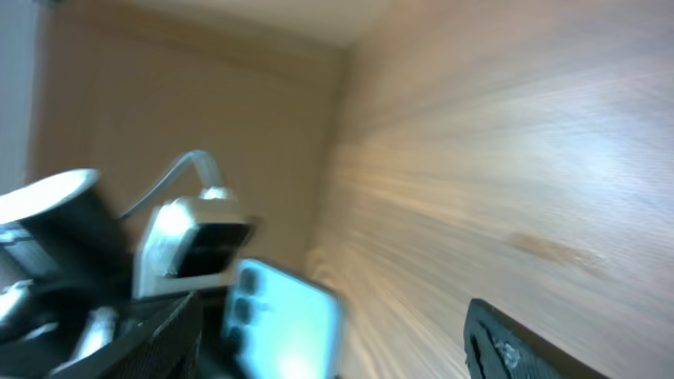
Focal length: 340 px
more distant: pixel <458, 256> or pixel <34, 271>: Pixel <458, 256>
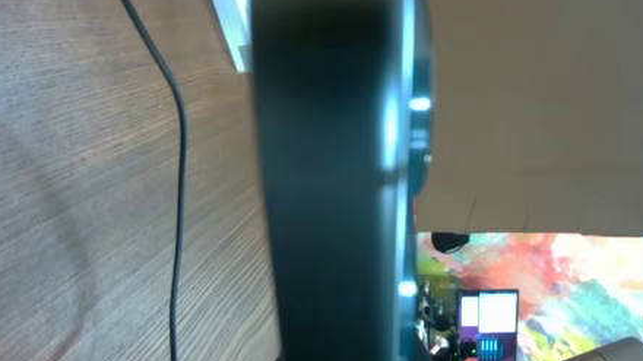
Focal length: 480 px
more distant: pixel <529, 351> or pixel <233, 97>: Pixel <529, 351>
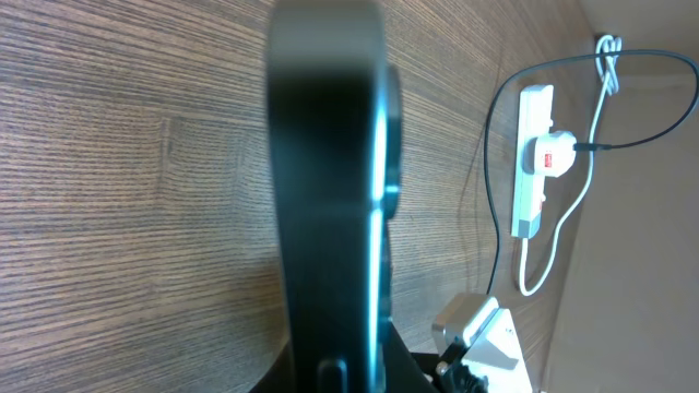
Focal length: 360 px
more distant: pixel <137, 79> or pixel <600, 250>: Pixel <600, 250>
